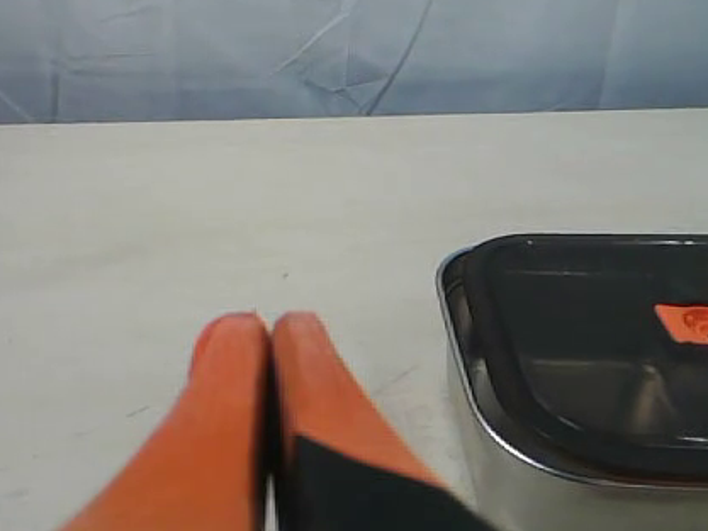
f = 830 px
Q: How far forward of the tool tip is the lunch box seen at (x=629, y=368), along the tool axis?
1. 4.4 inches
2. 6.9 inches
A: 2
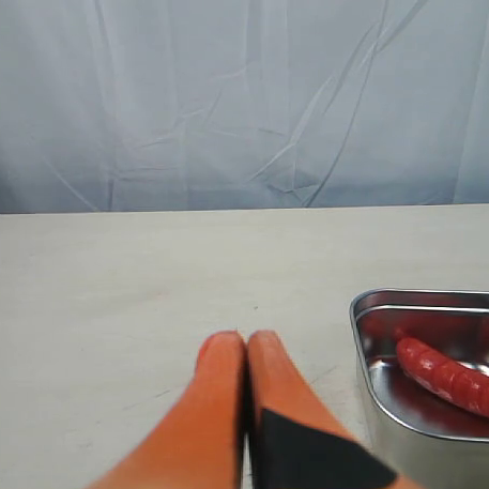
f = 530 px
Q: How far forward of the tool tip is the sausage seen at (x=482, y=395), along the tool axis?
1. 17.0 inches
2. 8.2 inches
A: 2
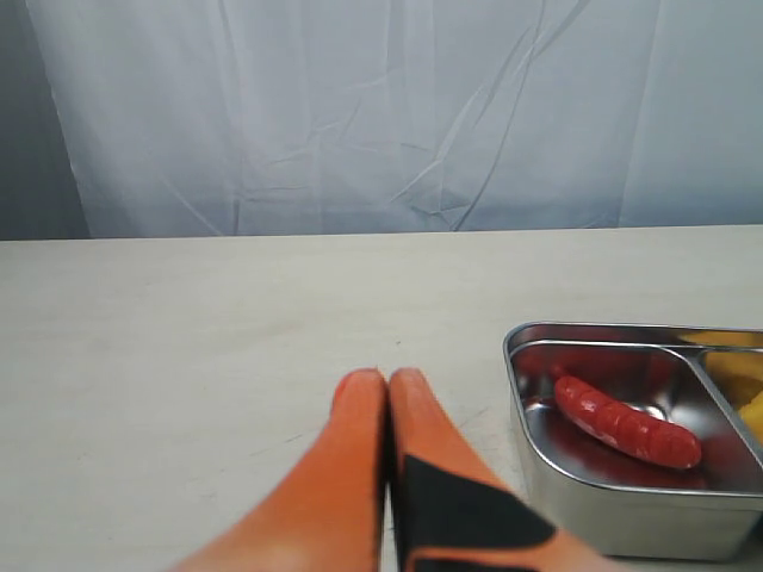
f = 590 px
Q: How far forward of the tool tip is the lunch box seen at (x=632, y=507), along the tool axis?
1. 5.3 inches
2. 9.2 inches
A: 1
